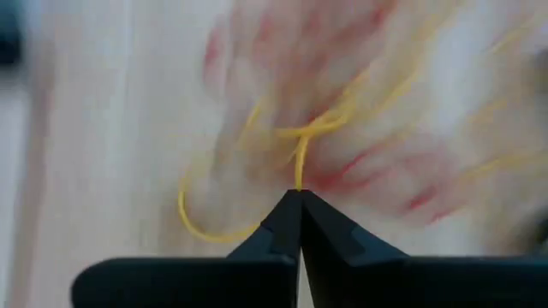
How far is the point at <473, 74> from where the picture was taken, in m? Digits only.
0.144
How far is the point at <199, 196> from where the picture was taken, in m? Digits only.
0.132
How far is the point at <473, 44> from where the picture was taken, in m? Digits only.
0.145
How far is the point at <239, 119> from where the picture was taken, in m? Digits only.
0.135
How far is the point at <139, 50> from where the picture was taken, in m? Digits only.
0.133
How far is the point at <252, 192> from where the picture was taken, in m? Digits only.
0.134
